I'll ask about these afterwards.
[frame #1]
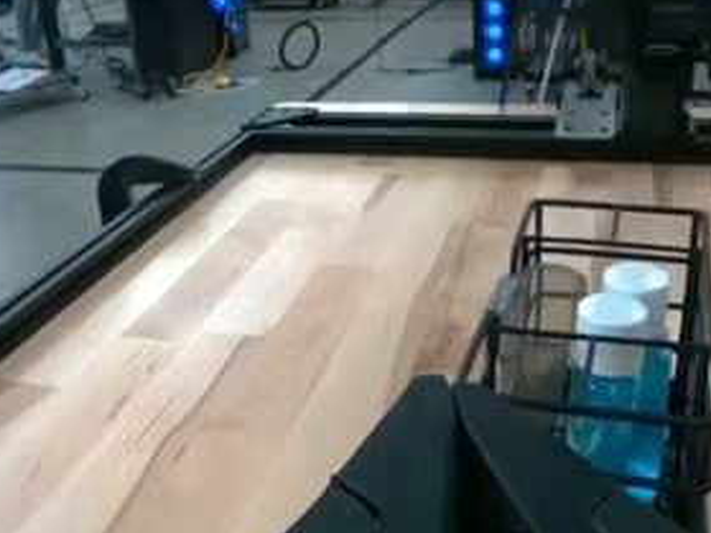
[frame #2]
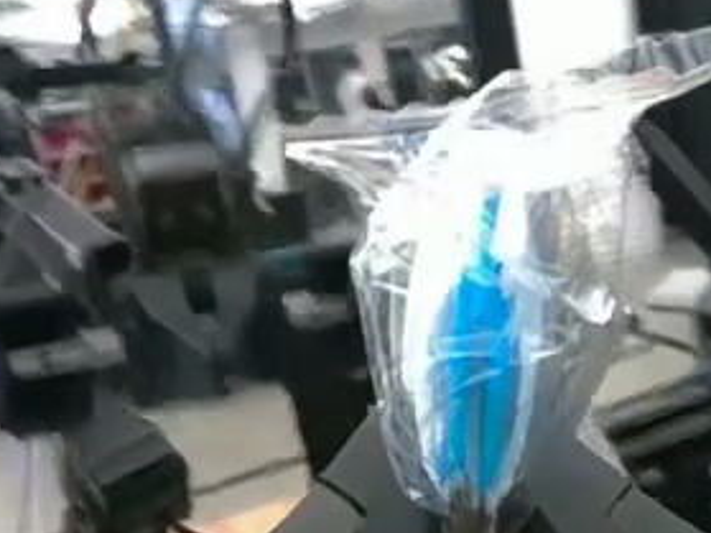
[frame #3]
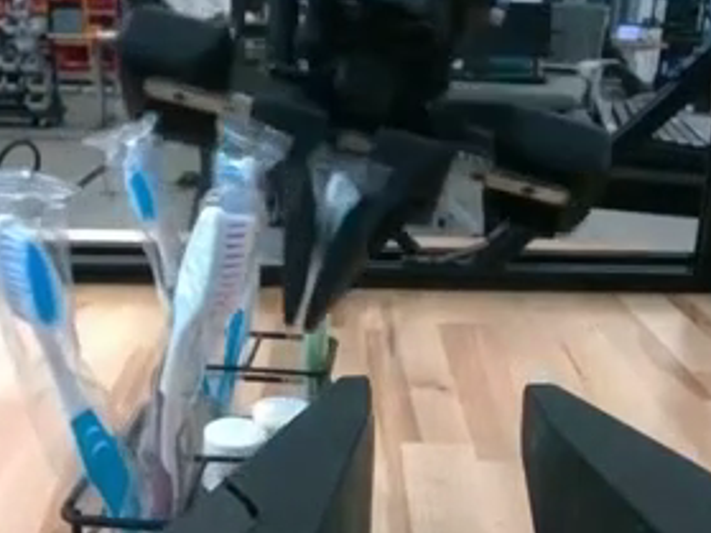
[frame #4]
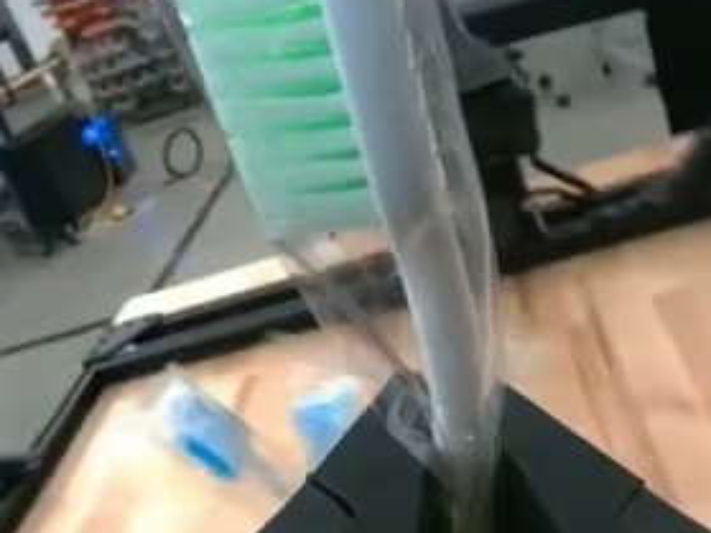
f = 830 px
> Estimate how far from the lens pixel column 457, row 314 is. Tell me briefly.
8.2 cm.
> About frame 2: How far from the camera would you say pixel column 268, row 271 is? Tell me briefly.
Maybe 42.0 cm.
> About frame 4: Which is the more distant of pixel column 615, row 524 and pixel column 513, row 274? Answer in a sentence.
Pixel column 513, row 274 is more distant.
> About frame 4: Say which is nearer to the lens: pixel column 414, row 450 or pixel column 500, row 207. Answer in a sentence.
I'd say pixel column 414, row 450.
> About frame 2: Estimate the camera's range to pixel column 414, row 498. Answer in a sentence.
That's 7.3 cm.
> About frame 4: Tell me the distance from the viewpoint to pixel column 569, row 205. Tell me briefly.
Around 68.6 cm.
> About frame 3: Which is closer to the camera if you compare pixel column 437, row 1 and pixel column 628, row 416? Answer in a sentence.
Pixel column 437, row 1 is closer.
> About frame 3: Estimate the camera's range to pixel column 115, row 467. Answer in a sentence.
It's 26.7 cm away.
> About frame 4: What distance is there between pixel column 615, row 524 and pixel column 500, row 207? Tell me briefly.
Somewhere around 56.6 cm.
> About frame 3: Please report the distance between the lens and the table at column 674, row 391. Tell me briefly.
56.3 cm, roughly.
